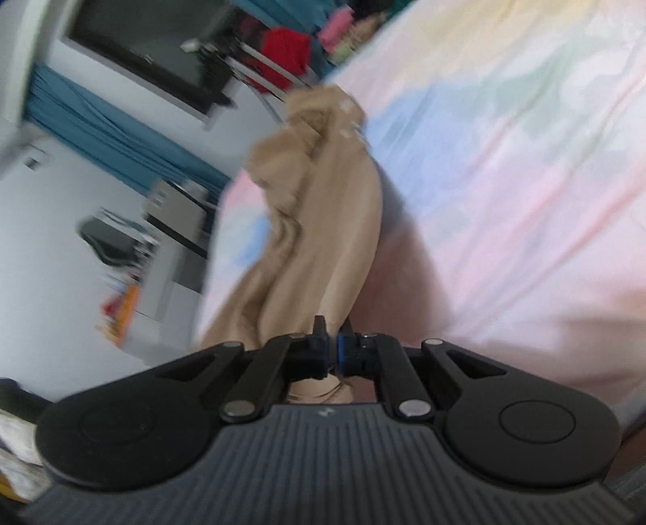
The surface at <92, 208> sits 156.0 centimeters from the camera.
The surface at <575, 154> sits 16.6 centimeters from the camera.
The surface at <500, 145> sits 23.3 centimeters from the camera.
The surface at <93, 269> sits 137.8 centimeters from the camera.
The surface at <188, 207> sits 161.1 centimeters from the camera.
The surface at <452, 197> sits 25.9 centimeters from the camera.
